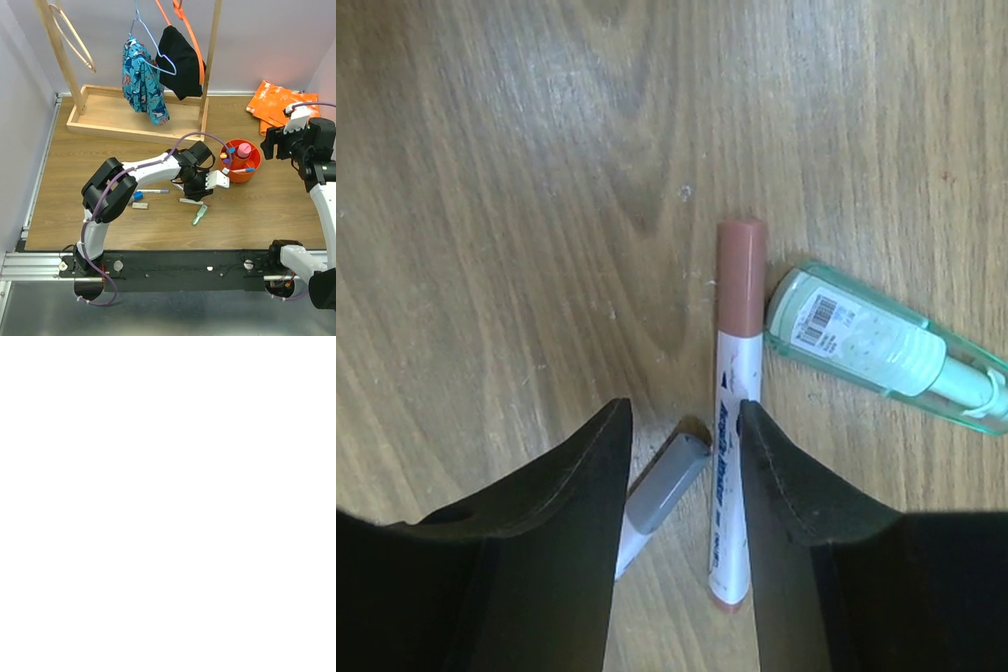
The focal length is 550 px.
sideways move needed to align with the reddish-brown cap at pixel column 742, row 277 in centimetres?
Answer:
right by 1.6
Distance of the thin grey-capped pen at pixel column 659, row 484 from the lens in centimetres? Digits only.
Answer:
16.4
L/R offset to the thin grey-capped pen at pixel column 659, row 484 from the tips in centimetres?
Answer:
left by 0.8
